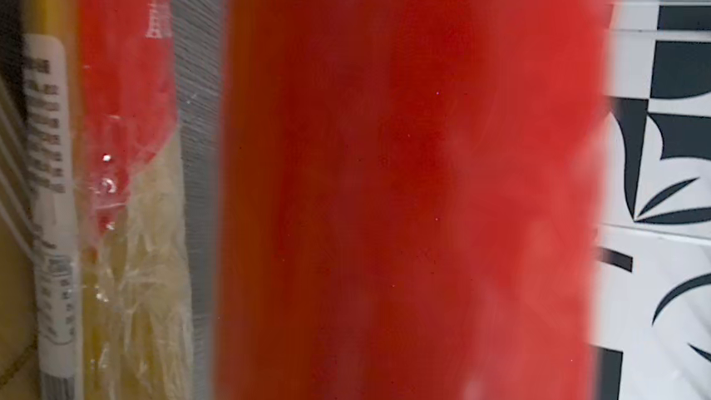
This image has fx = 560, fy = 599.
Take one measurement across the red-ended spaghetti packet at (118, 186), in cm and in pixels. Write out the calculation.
True size ~ 5.3 cm
Edges: (31, 192), (182, 183)
Size in pixels = sqrt((182 - 31)**2 + (192 - 183)**2) = 151 px
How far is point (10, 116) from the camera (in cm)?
17.9
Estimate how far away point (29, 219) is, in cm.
18.8
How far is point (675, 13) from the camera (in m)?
0.78
